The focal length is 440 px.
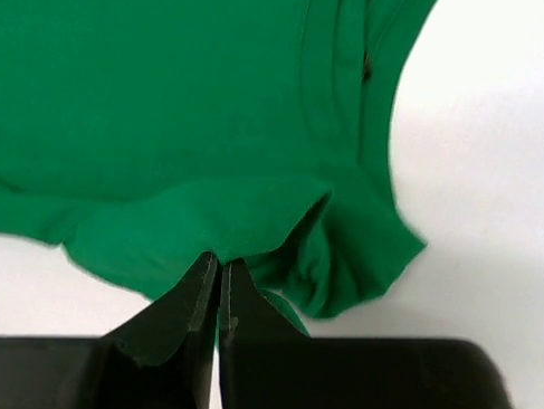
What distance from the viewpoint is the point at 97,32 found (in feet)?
0.864

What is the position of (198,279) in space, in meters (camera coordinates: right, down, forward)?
(-0.020, 0.020, 0.116)

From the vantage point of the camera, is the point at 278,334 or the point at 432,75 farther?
the point at 432,75

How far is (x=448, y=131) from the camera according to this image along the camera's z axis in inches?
9.08

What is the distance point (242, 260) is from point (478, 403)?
0.106m

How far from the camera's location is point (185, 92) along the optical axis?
25.7cm

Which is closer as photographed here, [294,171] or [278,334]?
[278,334]

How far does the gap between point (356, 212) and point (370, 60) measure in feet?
0.260

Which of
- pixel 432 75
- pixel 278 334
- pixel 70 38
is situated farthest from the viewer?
pixel 70 38

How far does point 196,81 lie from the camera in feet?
0.835

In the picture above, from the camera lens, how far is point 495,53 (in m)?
0.220

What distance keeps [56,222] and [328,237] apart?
18.2 centimetres

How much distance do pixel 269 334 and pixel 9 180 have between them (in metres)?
0.284

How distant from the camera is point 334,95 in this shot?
9.40 inches

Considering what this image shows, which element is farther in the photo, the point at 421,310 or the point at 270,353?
the point at 421,310

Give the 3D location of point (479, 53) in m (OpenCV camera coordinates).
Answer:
(0.101, -0.074, 0.222)

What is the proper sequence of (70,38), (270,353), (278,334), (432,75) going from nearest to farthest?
(270,353), (278,334), (432,75), (70,38)

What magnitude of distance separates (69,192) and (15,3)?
0.413 ft

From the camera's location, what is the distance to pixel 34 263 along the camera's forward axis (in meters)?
0.304

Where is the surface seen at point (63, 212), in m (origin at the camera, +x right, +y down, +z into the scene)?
(-0.139, 0.006, 0.282)

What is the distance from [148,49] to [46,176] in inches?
4.39

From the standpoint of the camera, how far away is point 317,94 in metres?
0.240

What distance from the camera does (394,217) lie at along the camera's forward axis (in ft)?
0.778
